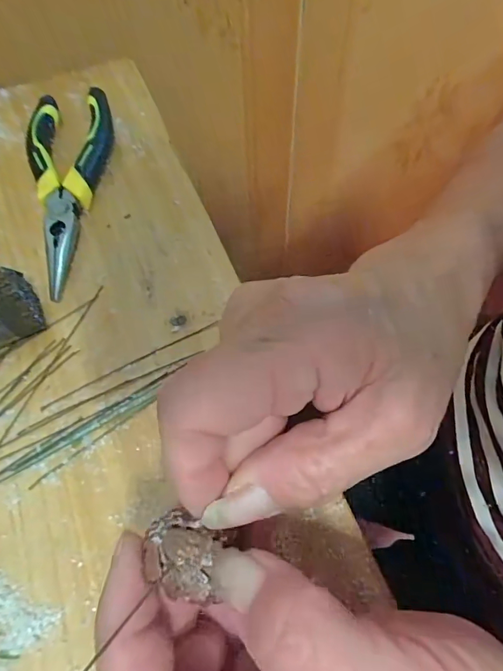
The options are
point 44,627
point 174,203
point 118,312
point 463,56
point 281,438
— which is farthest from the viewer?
point 463,56

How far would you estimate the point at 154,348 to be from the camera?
226 mm

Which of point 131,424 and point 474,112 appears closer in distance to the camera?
point 131,424

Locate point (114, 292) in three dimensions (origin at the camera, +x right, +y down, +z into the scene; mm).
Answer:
(-79, -25, 242)

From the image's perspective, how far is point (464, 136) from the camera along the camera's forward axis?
68.2cm

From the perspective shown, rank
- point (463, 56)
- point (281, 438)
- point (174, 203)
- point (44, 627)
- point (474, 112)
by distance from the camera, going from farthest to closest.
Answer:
point (474, 112)
point (463, 56)
point (174, 203)
point (44, 627)
point (281, 438)

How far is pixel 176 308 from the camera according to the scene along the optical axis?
237mm

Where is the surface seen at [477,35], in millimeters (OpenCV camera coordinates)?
(302, -402, 564)

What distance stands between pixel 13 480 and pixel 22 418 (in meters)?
0.029

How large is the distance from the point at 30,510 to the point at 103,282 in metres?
0.124

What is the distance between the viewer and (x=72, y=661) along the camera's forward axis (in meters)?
0.165

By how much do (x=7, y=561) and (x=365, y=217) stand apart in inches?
28.41

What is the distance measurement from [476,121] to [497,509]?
0.646 meters

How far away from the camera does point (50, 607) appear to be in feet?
0.569

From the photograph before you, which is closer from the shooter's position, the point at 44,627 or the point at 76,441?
the point at 44,627

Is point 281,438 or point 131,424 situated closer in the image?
point 281,438

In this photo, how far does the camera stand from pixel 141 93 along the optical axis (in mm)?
325

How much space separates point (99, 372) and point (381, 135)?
0.609m

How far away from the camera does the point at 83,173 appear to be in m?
0.261

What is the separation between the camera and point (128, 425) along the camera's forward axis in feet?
0.680

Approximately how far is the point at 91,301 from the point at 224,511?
0.160 meters

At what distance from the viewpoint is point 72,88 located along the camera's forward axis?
32.6 cm

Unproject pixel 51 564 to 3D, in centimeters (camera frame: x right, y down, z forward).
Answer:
(-8.6, 9.8, 18.1)
